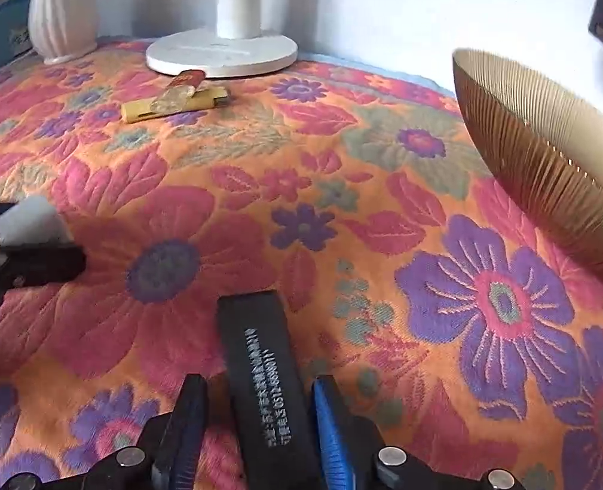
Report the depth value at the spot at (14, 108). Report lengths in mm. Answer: 255
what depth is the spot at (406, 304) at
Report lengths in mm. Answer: 154
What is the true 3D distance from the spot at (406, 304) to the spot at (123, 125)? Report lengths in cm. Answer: 22.1
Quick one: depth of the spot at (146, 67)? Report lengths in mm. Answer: 319
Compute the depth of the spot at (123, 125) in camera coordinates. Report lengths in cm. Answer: 23.4
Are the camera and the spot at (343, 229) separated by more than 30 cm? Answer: no
